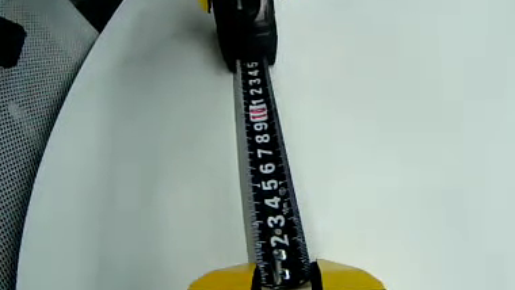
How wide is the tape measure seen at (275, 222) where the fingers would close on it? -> 2.1 cm.
